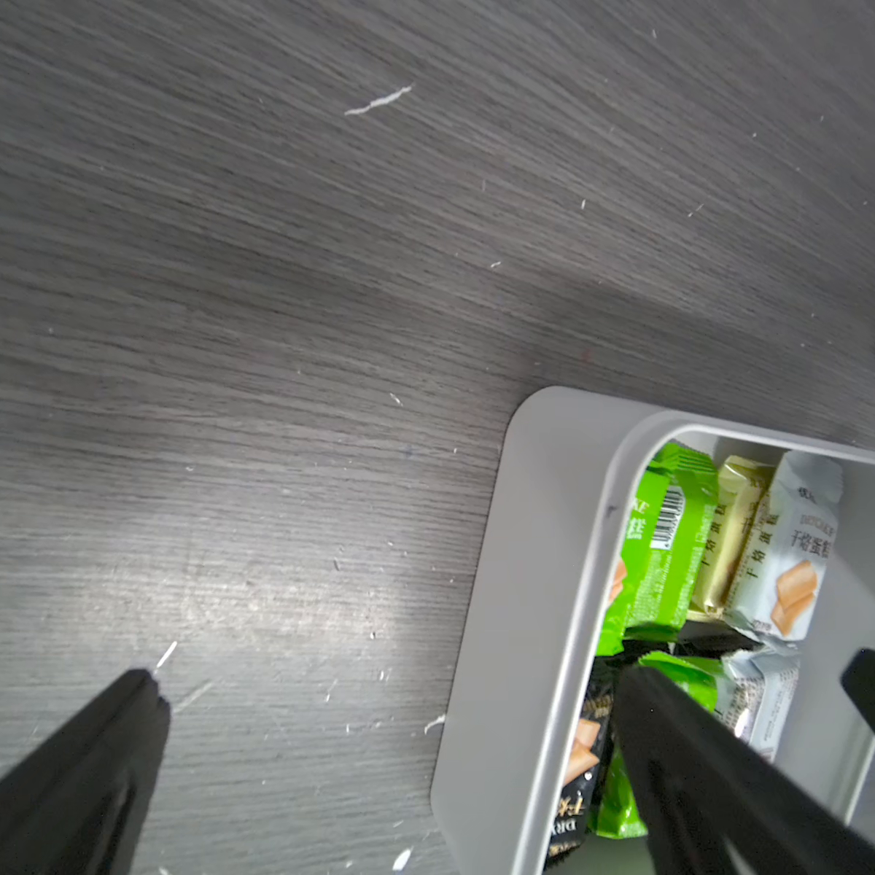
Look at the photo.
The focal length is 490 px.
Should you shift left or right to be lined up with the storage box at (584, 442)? right
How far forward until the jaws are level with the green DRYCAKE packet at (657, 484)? 85 mm
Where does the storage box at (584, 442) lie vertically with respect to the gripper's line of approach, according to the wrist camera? up by 15 mm
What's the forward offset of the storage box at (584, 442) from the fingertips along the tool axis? 72 mm
